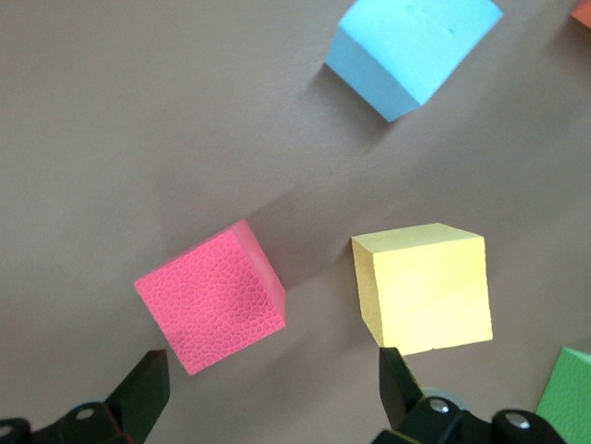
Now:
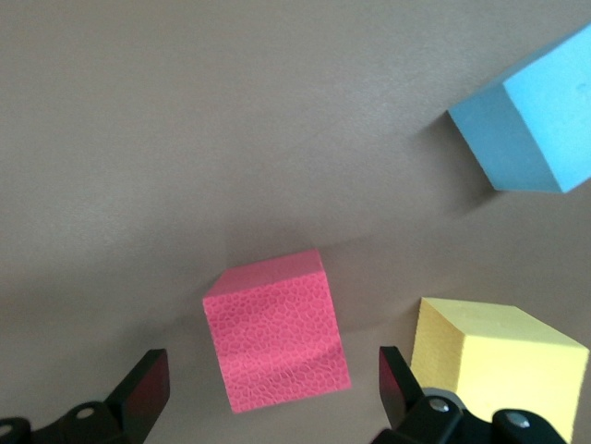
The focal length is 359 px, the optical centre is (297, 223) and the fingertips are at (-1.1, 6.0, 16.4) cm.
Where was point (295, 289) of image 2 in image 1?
[210, 252]
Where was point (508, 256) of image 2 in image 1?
[418, 179]
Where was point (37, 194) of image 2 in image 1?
out of view
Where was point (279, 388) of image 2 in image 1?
[223, 342]
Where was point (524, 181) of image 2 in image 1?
[398, 105]
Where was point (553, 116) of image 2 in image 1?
[391, 40]
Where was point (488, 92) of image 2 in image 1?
[336, 35]
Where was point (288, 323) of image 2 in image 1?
[213, 284]
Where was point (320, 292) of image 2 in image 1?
[233, 249]
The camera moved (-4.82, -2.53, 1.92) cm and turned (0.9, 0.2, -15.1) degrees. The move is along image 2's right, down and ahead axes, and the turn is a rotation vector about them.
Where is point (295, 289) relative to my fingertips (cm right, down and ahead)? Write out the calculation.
Same point in image 1: (210, 252)
Lens distortion: small
Corrected for the turn = (210, 252) rotated by (-0.9, -0.2, 15.1) degrees = (203, 234)
Shift in x = 203 - 295 = -92 px
Pixels from centre = 203 - 297 = -94 px
Depth = (focal length × move right - pixels from centre × move ahead) / shift = (359 × (-4.82) - (-94) × 1.92) / (-92) = (-1730.38 - (-180.48)) / (-92) = -1549.9 / (-92) = 16.8 cm
Right of the camera = (x - centre x) × depth / focal length = (295 - 297) × 16.8 / 359 = -0.1 cm
Down from the camera = (y - centre y) × depth / focal length = (289 - 223) × 16.8 / 359 = 3.1 cm
From the fingertips = (right, down, depth) - fingertips = (-0.1, 3.1, 16.8) - (-1.1, 6.0, 16.4) = (1.0, -2.9, 0.4) cm
Is that point where the fingertips would close? no
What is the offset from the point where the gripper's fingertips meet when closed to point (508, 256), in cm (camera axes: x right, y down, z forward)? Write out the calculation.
Same point in image 1: (418, 179)
Lens distortion: small
Corrected for the turn = (418, 179) rotated by (-0.9, -0.2, 15.1) degrees = (423, 217)
Shift in x = 423 - 508 = -85 px
Pixels from centre = 423 - 297 = 126 px
Depth = (focal length × move right - pixels from centre × move ahead) / shift = (359 × (-4.82) - 126 × 1.92) / (-85) = (-1730.38 - 241.92) / (-85) = -1972.3 / (-85) = 23.2 cm
Right of the camera ≈ 13.8 cm
Down from the camera ≈ 2.2 cm
From the fingertips = (right, down, depth) - fingertips = (13.8, 2.2, 23.2) - (-1.1, 6.0, 16.4) = (14.9, -3.8, 6.8) cm
Is that point where the fingertips would close? no
